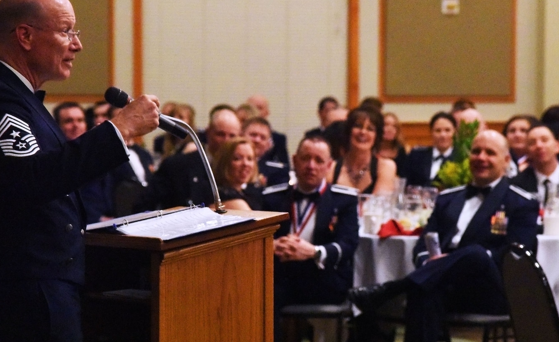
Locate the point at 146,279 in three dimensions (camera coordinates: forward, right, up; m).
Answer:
(5.40, -0.34, -0.28)

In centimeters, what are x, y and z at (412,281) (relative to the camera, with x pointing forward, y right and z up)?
(983, 63, -52)

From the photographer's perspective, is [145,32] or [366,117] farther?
[145,32]

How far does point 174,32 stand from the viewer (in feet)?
68.7

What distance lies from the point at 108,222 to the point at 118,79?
51.2 ft

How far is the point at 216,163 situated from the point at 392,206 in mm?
1075

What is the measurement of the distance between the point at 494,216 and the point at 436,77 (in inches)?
452

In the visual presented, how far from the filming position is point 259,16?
21.2m

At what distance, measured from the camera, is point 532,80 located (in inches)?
869

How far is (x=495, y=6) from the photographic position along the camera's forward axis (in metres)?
21.7

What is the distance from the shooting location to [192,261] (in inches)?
195

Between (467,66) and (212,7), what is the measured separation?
9.07ft

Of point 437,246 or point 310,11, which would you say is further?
point 310,11

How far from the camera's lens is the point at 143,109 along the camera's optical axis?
4.58m

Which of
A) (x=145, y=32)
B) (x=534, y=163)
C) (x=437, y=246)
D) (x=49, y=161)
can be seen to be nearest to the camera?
(x=49, y=161)

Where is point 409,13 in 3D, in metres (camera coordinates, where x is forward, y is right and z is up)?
(21.41, 1.34, 1.62)

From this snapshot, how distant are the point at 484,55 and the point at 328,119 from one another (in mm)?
4262

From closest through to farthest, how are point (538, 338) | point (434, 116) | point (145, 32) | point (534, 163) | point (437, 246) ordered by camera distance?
1. point (538, 338)
2. point (437, 246)
3. point (534, 163)
4. point (434, 116)
5. point (145, 32)

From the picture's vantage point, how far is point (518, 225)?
33.5 feet

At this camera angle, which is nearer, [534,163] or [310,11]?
[534,163]

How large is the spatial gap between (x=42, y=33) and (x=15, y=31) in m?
0.06

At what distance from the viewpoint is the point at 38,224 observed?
459 cm

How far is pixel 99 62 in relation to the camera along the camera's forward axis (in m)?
20.4
